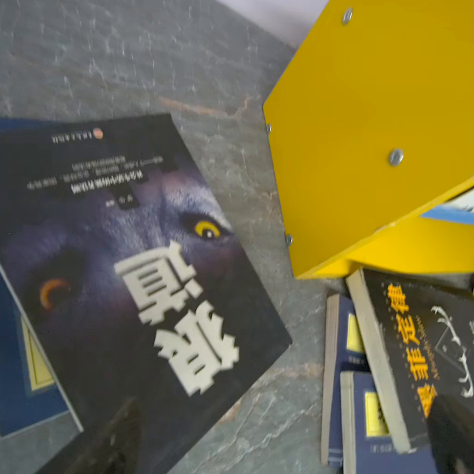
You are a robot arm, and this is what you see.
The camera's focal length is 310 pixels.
Operator: How far is the wolf-cover book @ [118, 254] from the end of the gripper fingers?
[A] 0.221 m
[B] 0.155 m
[C] 0.076 m
[D] 0.108 m
Robot: [B] 0.155 m
